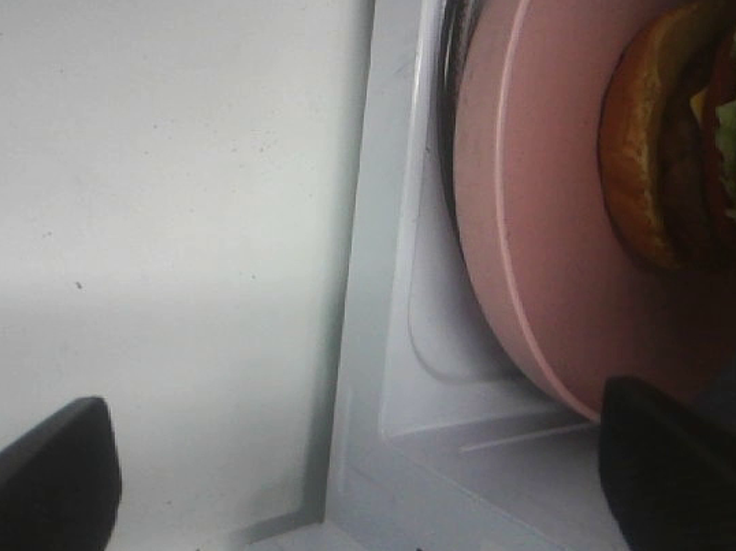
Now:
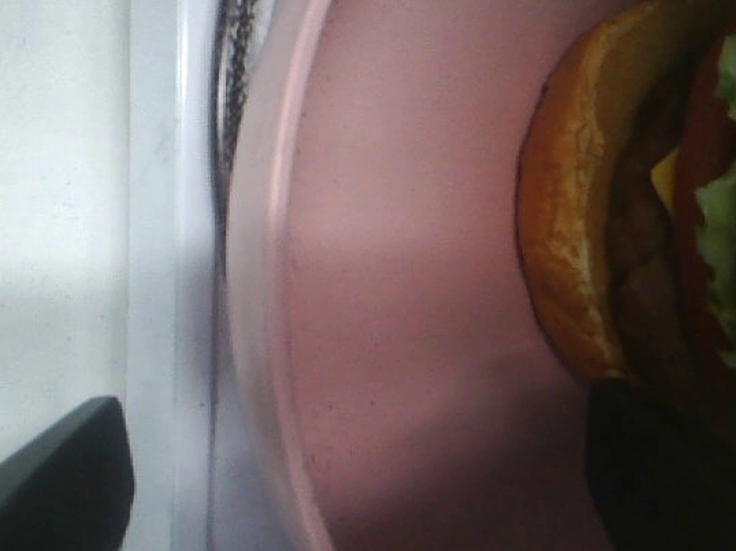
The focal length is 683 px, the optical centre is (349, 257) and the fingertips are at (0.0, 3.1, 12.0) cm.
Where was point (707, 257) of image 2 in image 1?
[720, 147]
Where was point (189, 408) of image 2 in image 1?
[409, 220]
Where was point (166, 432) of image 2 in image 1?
[392, 236]
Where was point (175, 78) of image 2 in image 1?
[418, 27]
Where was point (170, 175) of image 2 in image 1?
[408, 86]
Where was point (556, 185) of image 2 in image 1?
[629, 111]
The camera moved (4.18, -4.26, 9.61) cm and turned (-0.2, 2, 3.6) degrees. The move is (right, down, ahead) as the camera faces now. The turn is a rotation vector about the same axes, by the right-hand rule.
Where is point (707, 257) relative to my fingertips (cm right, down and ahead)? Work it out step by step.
Same point in image 1: (720, 147)
Lens distortion: small
Without the rotation = (720, 147) rotated by (0.2, -2, -3.6) degrees = (682, 125)
Disparity in y = 125 − 257 = -132 px
Pixels from centre = 125 − 257 = -132 px
Depth = (focal length × move down − pixels from centre × move ahead) / disparity = (683 × (-4.26) − (-132) × 9.61) / (-132) = (-2909.58 − (-1268.52)) / (-132) = -1641.06 / (-132) = 12.4 cm
Right of the camera = (x − centre x) × depth / focal length = (707 − 349) × 12.4 / 683 = 6.5 cm
Down from the camera = (y − centre y) × depth / focal length = (257 − 257) × 12.4 / 683 = 0.0 cm
Offset = (right, down, depth) − fingertips = (6.5, 0.0, 12.4) − (0.0, 3.1, 12.0) = (6.5, -3.1, 0.4) cm
Between the fingers? no
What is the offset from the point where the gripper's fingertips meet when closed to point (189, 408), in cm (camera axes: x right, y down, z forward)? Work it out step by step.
Same point in image 1: (409, 220)
Lens distortion: small
Without the rotation = (409, 220) rotated by (0.2, -2, -3.6) degrees = (383, 215)
Disparity in x = 383 − 189 = 194 px
Pixels from centre = 383 − 349 = 34 px
Depth = (focal length × move right − pixels from centre × move ahead) / disparity = (683 × 4.18 − 34 × 9.61) / 194 = (2854.94 − 326.74) / 194 = 2528.2 / 194 = 13.0 cm
Right of the camera = (x − centre x) × depth / focal length = (189 − 349) × 13.0 / 683 = -3.0 cm
Down from the camera = (y − centre y) × depth / focal length = (408 − 257) × 13.0 / 683 = 2.9 cm
Offset = (right, down, depth) − fingertips = (-3.0, 2.9, 13.0) − (0.0, 3.1, 12.0) = (-3.0, -0.2, 1.0) cm
Between the fingers? maybe
